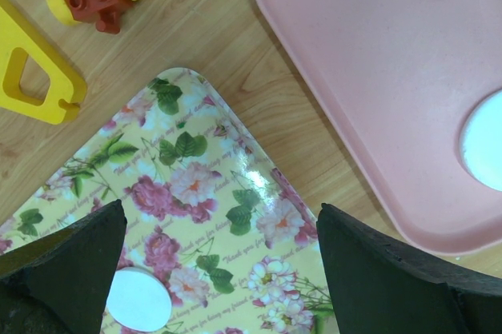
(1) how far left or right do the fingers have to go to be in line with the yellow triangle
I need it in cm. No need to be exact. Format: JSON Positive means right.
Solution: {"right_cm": -14}
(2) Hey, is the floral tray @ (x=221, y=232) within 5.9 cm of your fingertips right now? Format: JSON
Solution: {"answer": false}
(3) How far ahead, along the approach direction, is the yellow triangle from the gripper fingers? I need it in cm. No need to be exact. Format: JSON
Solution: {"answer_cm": 13}
